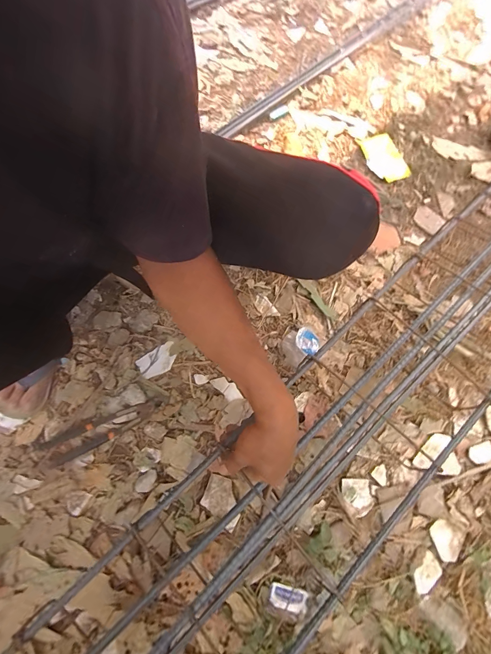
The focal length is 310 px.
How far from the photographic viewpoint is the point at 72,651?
451 mm

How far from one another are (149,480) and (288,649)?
320mm

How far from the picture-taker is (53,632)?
1.514 ft

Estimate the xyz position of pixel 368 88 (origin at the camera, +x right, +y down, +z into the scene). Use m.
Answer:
(0.356, -0.692, 0.896)

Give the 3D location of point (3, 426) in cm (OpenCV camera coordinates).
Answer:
(-43.9, 18.2, 56.0)

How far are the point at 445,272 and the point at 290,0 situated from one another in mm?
1004

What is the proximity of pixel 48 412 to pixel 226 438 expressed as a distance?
37.0 cm

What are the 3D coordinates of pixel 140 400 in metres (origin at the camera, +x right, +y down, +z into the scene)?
(-0.195, 0.138, 0.574)

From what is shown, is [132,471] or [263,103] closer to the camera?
[132,471]

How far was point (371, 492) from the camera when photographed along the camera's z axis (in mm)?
560

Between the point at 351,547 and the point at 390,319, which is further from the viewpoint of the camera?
the point at 390,319

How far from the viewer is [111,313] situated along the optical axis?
0.64 meters

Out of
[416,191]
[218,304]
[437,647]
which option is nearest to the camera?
[218,304]

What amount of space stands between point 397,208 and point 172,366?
0.67 meters

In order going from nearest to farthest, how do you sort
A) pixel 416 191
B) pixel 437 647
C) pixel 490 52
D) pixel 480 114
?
pixel 437 647
pixel 416 191
pixel 480 114
pixel 490 52

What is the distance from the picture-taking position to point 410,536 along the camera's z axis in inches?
21.30

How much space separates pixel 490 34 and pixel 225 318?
4.669 ft

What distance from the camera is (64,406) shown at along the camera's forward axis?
0.58 meters

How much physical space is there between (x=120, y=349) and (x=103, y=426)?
0.14 m

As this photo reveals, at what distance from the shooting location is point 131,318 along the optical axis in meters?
0.64

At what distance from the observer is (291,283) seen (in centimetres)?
68.1

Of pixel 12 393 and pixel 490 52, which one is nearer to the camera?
pixel 12 393

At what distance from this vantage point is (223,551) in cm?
51.6
